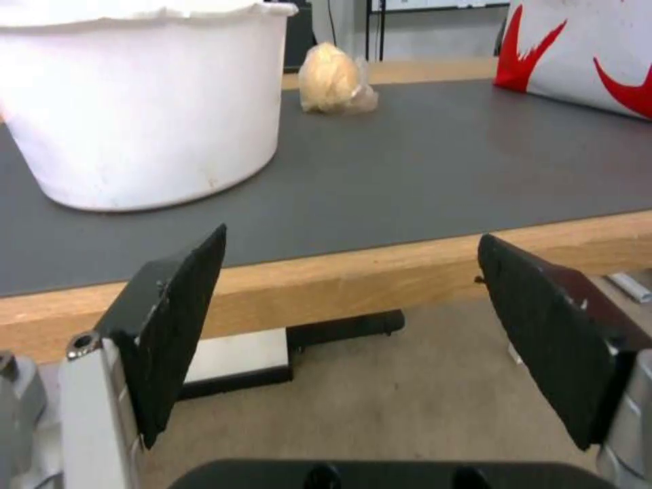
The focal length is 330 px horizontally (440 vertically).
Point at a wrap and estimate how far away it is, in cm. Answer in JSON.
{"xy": [333, 78], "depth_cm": 38.8}
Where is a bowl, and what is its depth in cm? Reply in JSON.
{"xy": [136, 102], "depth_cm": 19.9}
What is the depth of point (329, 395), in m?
1.10
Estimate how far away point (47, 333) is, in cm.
17.5
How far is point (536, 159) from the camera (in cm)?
30.3
